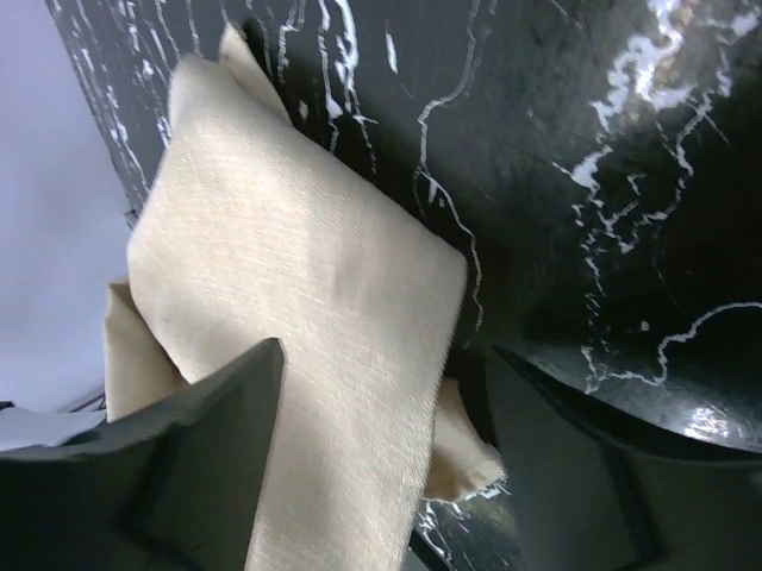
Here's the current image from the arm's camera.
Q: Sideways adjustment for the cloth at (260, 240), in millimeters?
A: 50 mm to the left
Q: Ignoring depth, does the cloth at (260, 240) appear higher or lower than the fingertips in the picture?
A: higher
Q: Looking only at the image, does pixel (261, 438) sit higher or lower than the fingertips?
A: lower
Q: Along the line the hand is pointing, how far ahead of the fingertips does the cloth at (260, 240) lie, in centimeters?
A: 5.8 cm
